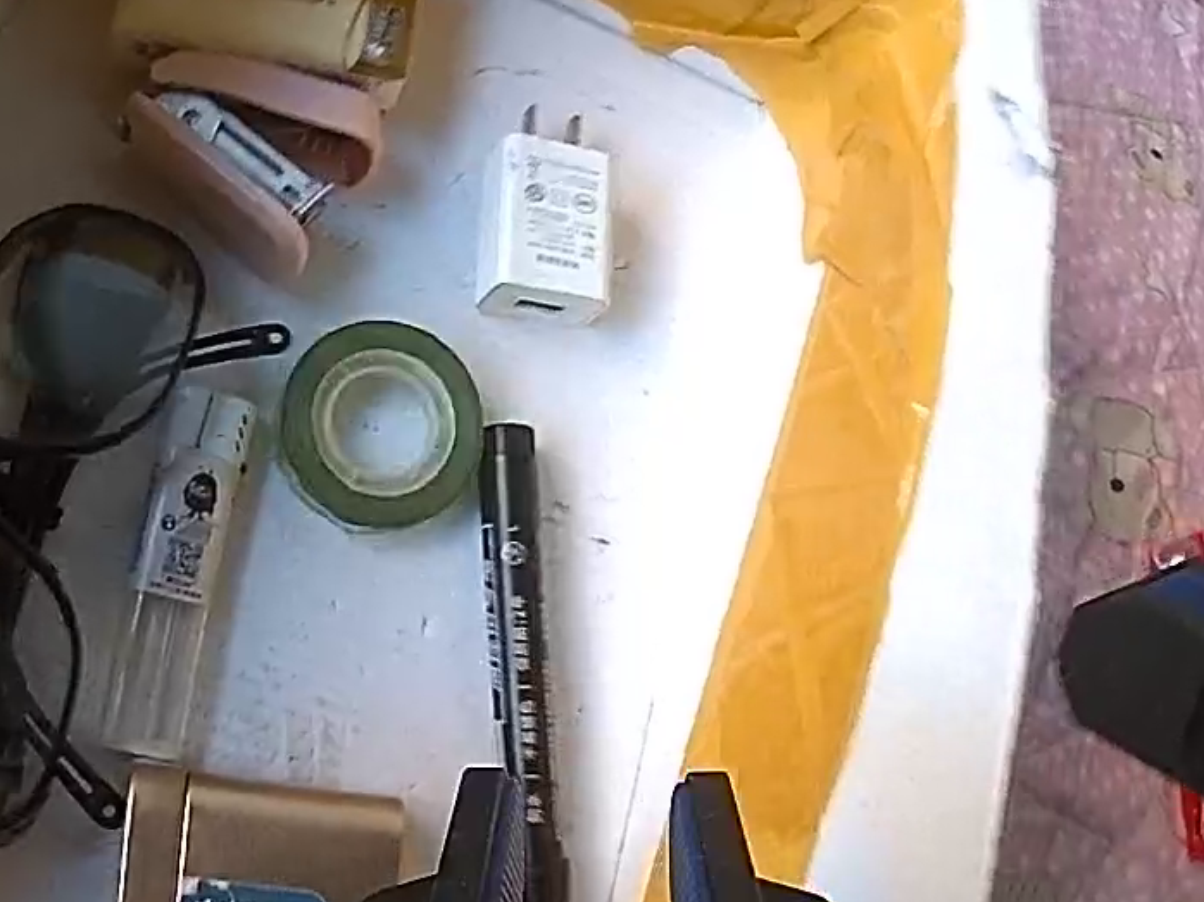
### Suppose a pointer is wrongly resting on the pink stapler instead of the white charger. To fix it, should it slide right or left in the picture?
right

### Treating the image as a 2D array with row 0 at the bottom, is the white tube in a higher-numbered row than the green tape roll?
no

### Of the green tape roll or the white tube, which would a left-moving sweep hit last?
the white tube

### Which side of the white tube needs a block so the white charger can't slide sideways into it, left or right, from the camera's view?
right

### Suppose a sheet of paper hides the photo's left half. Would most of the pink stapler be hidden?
yes

